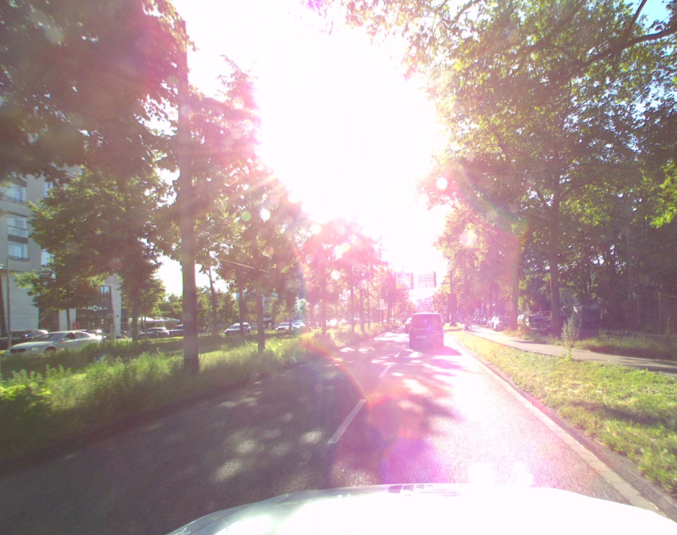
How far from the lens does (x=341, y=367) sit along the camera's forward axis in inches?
551

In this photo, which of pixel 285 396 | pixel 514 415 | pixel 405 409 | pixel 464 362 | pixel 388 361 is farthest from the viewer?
pixel 388 361

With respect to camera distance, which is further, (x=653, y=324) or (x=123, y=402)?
(x=653, y=324)

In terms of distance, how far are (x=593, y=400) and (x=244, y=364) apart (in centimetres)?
942

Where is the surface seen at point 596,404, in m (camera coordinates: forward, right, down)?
(5.86, 3.75, 1.96)

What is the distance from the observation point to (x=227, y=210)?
15805 millimetres

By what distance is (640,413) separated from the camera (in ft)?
16.8

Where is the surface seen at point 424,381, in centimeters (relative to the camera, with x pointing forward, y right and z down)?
(1039, 208, 269)

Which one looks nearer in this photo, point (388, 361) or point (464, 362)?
point (464, 362)

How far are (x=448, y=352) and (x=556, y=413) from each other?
13.6m

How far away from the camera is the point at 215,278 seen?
44.6m

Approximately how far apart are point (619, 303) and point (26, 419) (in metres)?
44.6

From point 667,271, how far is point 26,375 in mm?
46627

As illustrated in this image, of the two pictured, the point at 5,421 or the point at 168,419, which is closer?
the point at 5,421

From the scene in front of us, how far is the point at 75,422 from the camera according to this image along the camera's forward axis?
6.46 m

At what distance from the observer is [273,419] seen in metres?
6.97

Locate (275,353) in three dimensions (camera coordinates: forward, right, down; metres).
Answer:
(15.64, -2.01, 2.91)

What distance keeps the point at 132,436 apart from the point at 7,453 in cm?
144

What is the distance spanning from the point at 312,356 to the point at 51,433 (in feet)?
37.0

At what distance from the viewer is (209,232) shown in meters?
36.5

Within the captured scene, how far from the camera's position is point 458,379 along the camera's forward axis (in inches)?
404

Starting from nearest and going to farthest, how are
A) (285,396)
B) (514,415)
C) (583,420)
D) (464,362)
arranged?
1. (583,420)
2. (514,415)
3. (285,396)
4. (464,362)

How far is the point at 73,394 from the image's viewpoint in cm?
919
